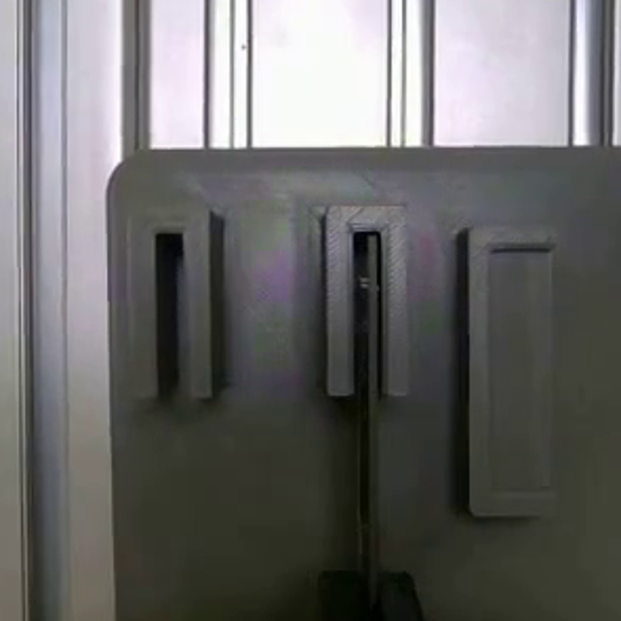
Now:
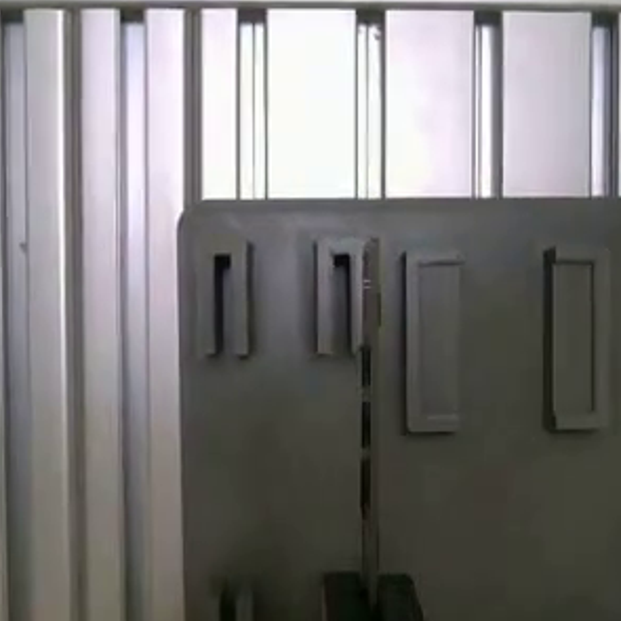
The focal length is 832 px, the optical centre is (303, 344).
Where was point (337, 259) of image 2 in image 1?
[359, 240]
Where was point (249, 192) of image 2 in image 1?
[224, 134]
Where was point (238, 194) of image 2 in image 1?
[207, 138]
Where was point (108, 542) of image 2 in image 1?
out of view
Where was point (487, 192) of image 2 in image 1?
[587, 137]
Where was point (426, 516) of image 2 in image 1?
out of view
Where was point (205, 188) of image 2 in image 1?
[155, 126]
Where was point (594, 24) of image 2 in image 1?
out of view
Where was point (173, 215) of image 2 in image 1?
[105, 165]
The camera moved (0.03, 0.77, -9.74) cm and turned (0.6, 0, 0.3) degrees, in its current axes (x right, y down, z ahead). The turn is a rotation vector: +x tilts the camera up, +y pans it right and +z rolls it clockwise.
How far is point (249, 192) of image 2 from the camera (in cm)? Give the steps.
Match in image 1: (224, 134)
Lens distortion: small
With the camera's turn undone = (224, 134) rotated by (-0.6, 0, -0.3) degrees = (223, 144)
Shift in y = 144 − 192 = -48 px
Pixels from centre = 144 − 344 = -200 px
Depth = (focal length × move down − pixels from centre × move ahead) / shift = (832 × 0.77 − (-200) × (-9.74)) / (-48) = (640.64 − 1948) / (-48) = -1307.36 / (-48) = 27.2 cm
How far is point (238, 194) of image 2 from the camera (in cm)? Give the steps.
Match in image 1: (207, 138)
Lens distortion: small
With the camera's turn undone = (207, 138) rotated by (-0.6, 0, -0.3) degrees = (206, 148)
Shift in y = 148 − 194 = -46 px
Pixels from centre = 148 − 344 = -196 px
Depth = (focal length × move down − pixels from centre × move ahead) / shift = (832 × 0.77 − (-196) × (-9.74)) / (-46) = (640.64 − 1909.04) / (-46) = -1268.4 / (-46) = 27.6 cm
